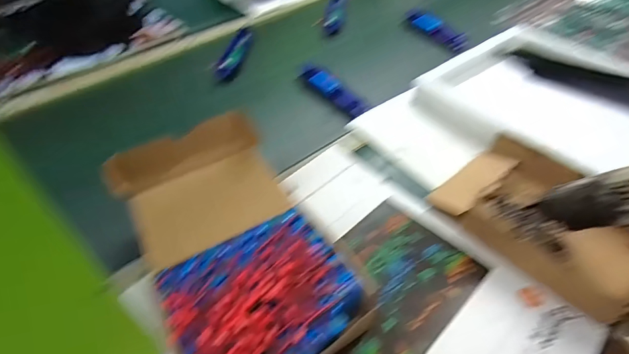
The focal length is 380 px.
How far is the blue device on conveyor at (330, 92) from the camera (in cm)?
66.0
